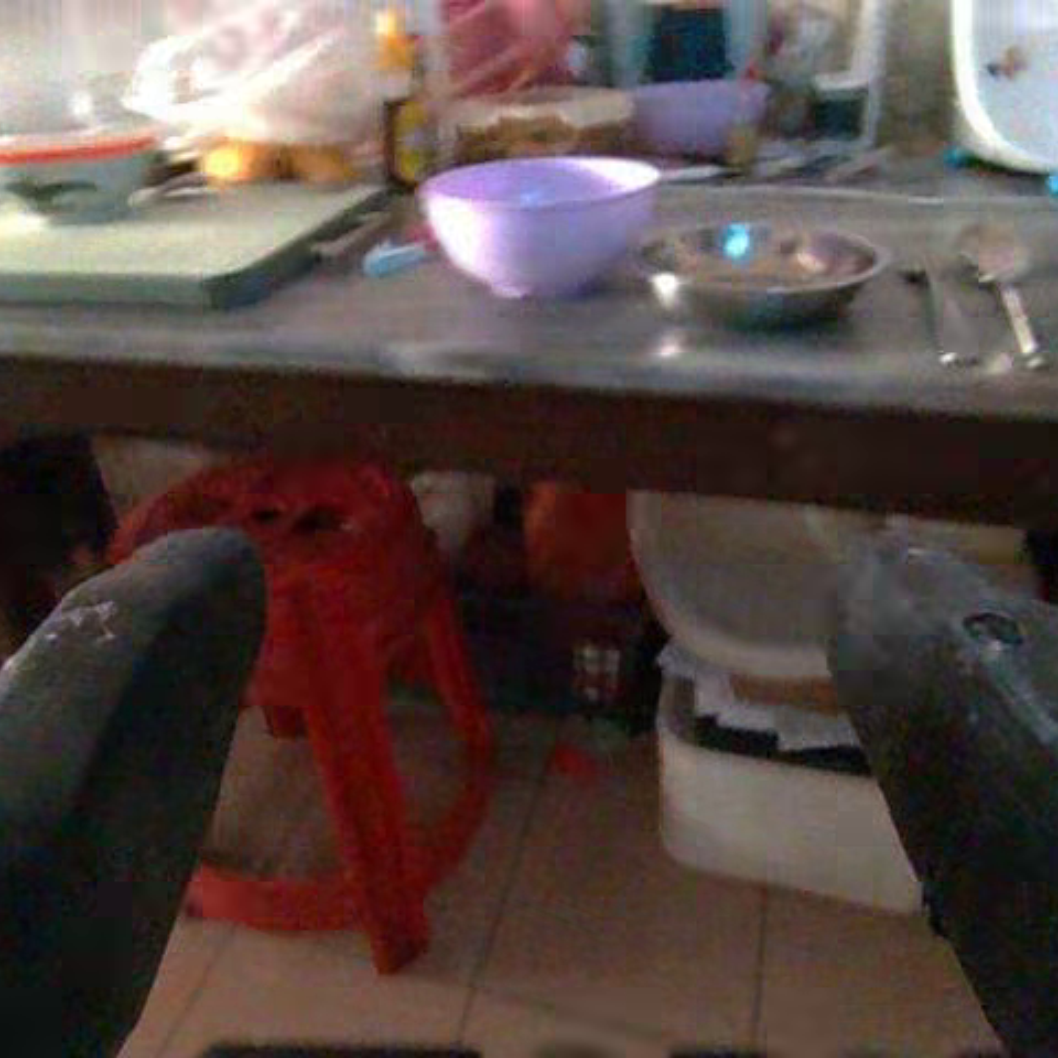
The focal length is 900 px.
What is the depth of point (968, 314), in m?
0.476
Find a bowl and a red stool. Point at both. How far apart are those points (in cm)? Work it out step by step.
Bowl: at (532, 225), depth: about 47.3 cm
Red stool: at (360, 585), depth: about 72.9 cm
Offset across the image: about 24.4 cm
Depth offset = 72.9 - 47.3 = 25.6 cm
Straight-line distance = sqrt(offset across the image^2 + depth offset^2) = sqrt(24.4^2 + 25.6^2) = 35.4 cm
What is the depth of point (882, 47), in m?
0.844
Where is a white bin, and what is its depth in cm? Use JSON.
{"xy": [741, 816], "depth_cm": 88.0}
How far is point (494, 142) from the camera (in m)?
0.765
